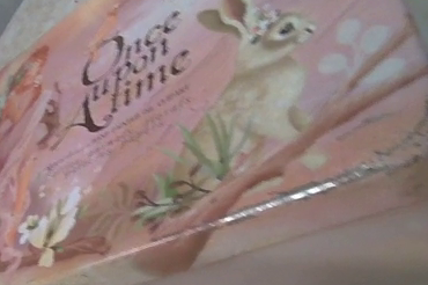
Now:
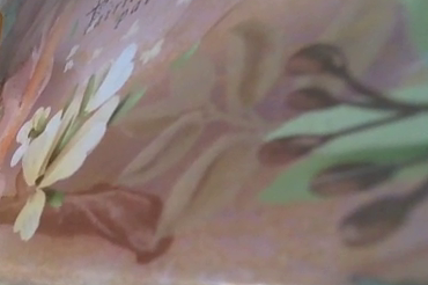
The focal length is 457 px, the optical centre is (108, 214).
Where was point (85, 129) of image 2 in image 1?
[63, 221]
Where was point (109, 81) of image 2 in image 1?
[67, 201]
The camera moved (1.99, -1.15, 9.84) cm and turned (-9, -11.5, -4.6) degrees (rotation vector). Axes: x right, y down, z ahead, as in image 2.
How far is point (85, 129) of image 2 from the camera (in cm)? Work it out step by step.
Same point in image 1: (63, 221)
Lens distortion: small
Corrected for the turn = (63, 221) rotated by (9, 11.5, 4.6) degrees = (158, 149)
Disparity in x = 158 - 85 = 73 px
Pixels from centre = 158 - 108 = 50 px
Depth = (focal length * move right - pixels from centre * move ahead) / disparity = (457 * 1.99 - 50 * 9.84) / 73 = (909.43 - 492) / 73 = 417.43 / 73 = 5.7 cm
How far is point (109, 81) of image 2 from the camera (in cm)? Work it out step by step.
Same point in image 1: (67, 201)
Lens distortion: small
Corrected for the turn = (67, 201) rotated by (9, 11.5, 4.6) degrees = (163, 128)
Disparity in x = 163 - 109 = 54 px
Pixels from centre = 163 - 108 = 55 px
Depth = (focal length * move right - pixels from centre * move ahead) / disparity = (457 * 1.99 - 55 * 9.84) / 54 = (909.43 - 541.2) / 54 = 368.23 / 54 = 6.8 cm
